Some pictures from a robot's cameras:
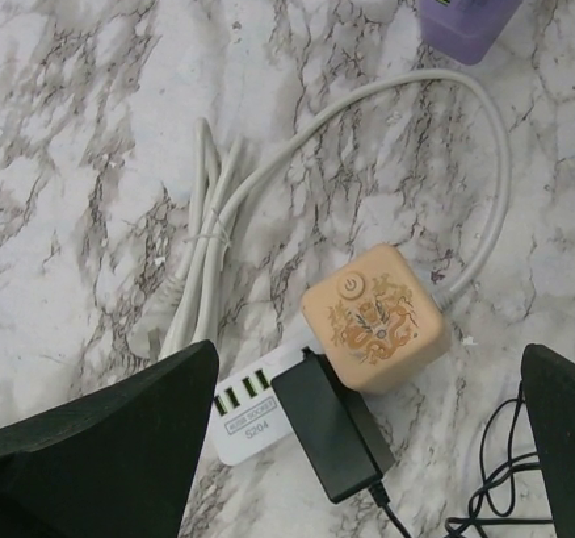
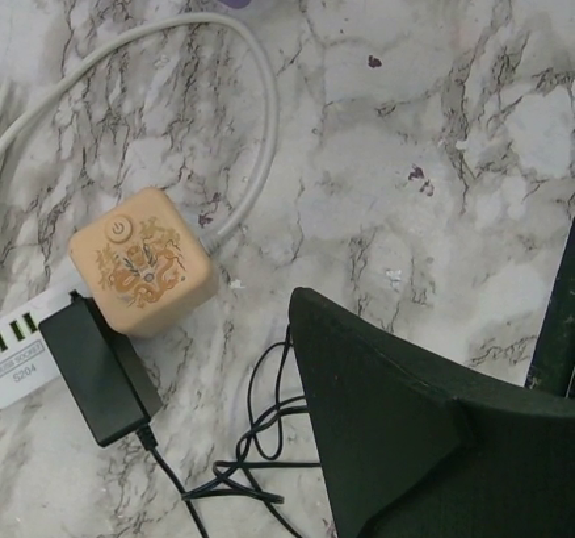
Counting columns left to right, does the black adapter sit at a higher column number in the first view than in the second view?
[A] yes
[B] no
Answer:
[A]
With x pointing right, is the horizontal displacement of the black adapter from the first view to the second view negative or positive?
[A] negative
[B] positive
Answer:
[A]
